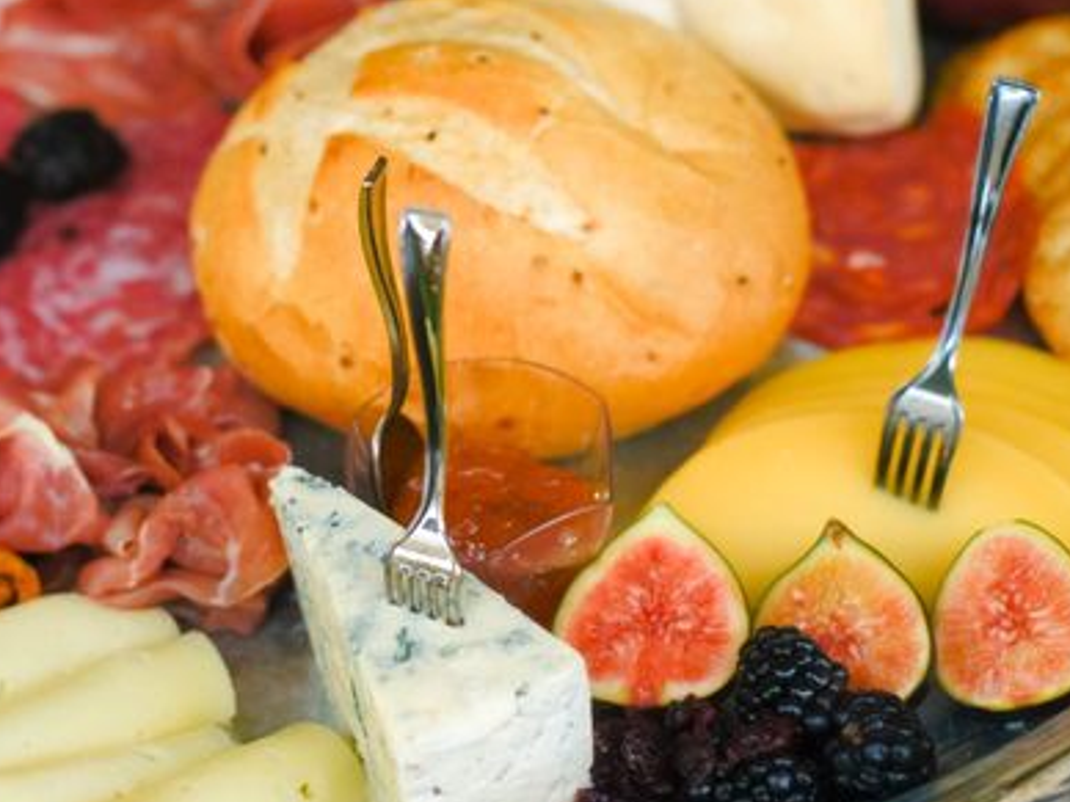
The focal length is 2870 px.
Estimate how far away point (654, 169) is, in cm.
63.0
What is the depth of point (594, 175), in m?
0.626
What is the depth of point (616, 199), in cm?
62.5
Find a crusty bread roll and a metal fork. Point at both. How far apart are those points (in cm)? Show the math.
Crusty bread roll: pixel (530, 191), depth ≈ 62.5 cm
Metal fork: pixel (936, 381), depth ≈ 58.0 cm
Offset in the image plane ≈ 8.8 cm
Depth offset = 62.5 - 58.0 = 4.5 cm
Distance = √(offset in the image plane² + depth offset²) = √(8.8² + 4.5²) = 9.9 cm
